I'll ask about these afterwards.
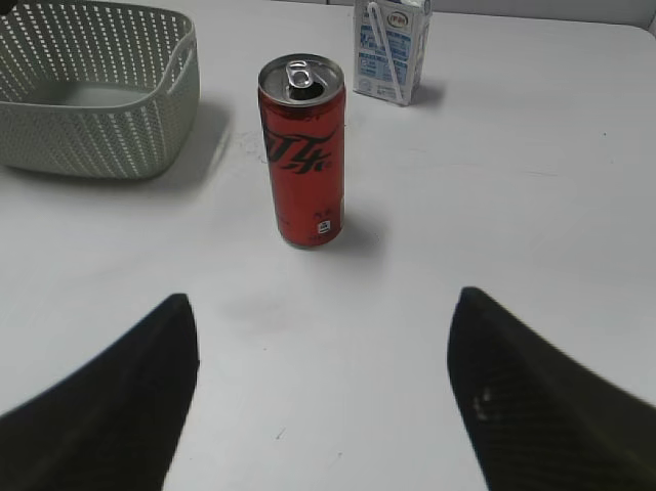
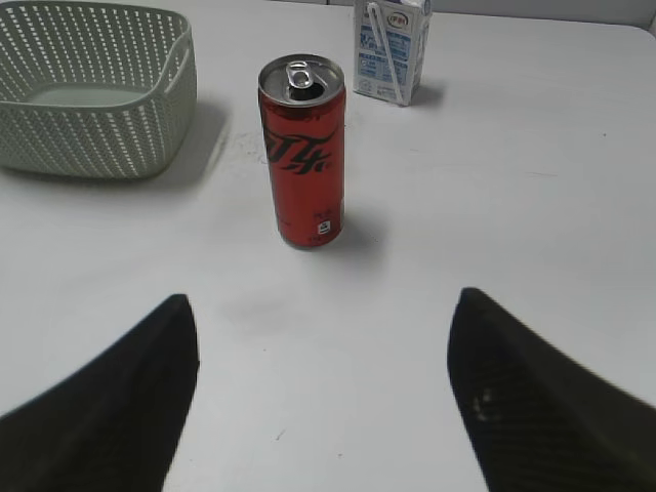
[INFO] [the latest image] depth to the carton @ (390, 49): 50.0 cm
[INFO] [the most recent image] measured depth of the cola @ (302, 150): 34.2 cm
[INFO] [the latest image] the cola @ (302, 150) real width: 5.7 cm
